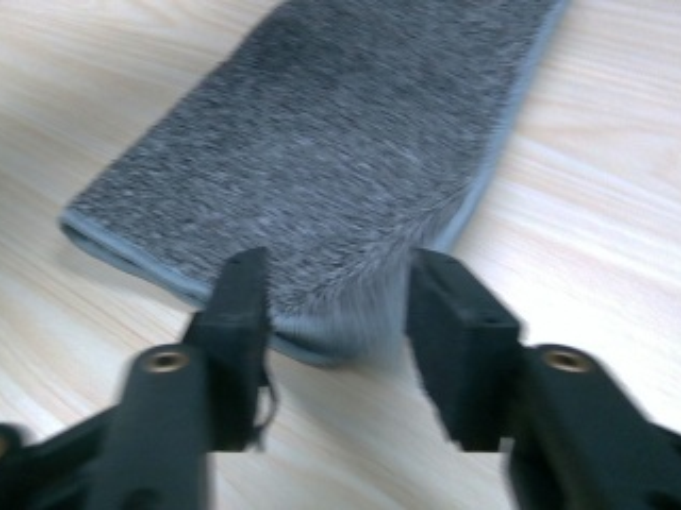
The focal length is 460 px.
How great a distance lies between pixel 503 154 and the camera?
20.6cm

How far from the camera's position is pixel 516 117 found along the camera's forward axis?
218mm

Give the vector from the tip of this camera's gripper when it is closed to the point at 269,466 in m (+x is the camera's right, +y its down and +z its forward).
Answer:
(-0.020, 0.056, 0.021)

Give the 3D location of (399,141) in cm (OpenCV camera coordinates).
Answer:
(2.5, -5.0, 20.6)

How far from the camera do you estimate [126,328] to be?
158mm

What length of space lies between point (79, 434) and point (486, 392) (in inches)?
2.38

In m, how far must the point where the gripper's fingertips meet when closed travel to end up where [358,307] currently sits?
0.042

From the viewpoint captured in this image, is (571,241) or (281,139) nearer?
(571,241)

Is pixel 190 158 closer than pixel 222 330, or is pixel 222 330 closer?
pixel 222 330

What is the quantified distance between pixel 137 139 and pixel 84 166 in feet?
0.090

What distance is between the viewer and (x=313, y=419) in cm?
14.2

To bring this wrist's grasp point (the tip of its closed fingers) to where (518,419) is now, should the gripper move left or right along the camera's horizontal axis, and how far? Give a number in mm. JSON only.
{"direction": "right", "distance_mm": 28}

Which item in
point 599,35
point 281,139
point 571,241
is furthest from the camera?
point 599,35

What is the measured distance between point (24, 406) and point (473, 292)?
146 mm

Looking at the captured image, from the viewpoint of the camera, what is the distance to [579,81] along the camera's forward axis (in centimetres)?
23.3

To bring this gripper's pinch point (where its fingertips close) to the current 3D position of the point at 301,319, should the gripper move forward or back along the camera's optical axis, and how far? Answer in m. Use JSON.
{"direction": "forward", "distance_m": 0.038}

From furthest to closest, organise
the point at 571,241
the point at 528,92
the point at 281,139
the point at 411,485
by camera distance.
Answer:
the point at 528,92 > the point at 281,139 > the point at 571,241 > the point at 411,485

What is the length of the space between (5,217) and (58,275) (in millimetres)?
45

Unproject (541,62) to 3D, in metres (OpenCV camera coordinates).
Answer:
(0.101, -0.097, 0.242)

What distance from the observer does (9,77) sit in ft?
0.792

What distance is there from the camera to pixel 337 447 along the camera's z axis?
138 millimetres

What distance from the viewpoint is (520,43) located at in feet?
0.801

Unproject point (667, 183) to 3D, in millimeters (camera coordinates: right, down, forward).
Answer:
(130, -29, 197)

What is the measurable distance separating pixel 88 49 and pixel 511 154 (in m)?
0.237

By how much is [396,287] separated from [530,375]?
0.300ft

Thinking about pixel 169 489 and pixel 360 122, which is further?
pixel 360 122

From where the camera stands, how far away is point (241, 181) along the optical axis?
0.190 metres
